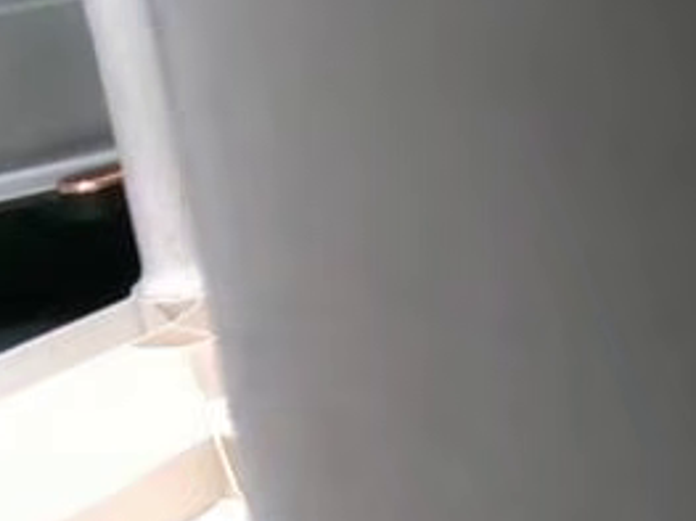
Is point 297,366 at less than 7.7 cm from the camera?
yep
Guess how far point 273,223 is from the lens. Report lengths in centimetres. Just the number.
5.5
What depth does the camera see point 652,257 at in centimetres? Just the number.
4.7
For this image, determine the depth of point 406,157. Report lengths in centimetres. Just the number.
5.1
How far into the scene is point 334,411, counting from the camera in centimetres? Just the number.
5.6
Judging from the image, how far is point 334,411 from point 461,276 in centimetres? Just the number.
1.1
